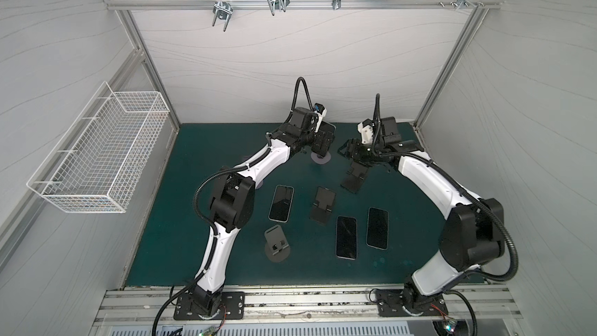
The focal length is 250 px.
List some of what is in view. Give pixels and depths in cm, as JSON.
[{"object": "white centre phone", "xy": [274, 213], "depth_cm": 93.4}, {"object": "dark centre stand", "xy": [322, 207], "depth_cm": 91.5}, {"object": "dark angular stand", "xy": [353, 182], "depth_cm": 102.0}]
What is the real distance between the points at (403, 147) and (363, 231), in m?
0.394
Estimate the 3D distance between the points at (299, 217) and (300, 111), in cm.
40.2
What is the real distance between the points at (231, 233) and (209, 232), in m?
0.065
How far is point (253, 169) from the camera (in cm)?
60.2
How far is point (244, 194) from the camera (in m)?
0.556
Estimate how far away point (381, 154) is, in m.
0.653
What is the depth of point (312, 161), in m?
1.105
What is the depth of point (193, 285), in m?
0.639
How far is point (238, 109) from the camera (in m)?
1.199
